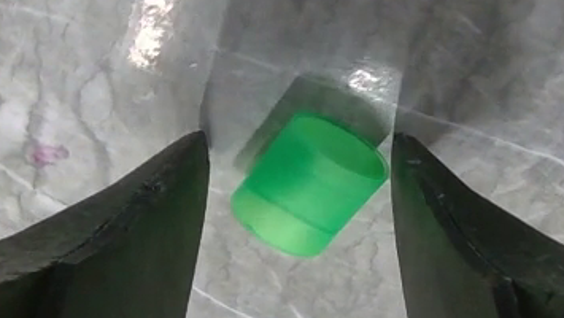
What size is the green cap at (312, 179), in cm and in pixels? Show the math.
True size ≈ 3.3 cm
Edges: (262, 240), (351, 133)
Size in pixels = √((351 − 262)² + (240 − 133)²) = 139 px
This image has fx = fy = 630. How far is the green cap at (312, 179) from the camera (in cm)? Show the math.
Distance from the camera = focal length × true size ÷ size in pixels = 630 × 3.3 ÷ 139 = 15.0 cm
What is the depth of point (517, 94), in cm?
13.8
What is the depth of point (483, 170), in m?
0.15
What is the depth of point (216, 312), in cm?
19.4
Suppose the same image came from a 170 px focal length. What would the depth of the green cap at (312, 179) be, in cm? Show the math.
Distance from the camera = focal length × true size ÷ size in pixels = 170 × 3.3 ÷ 139 = 4.0 cm
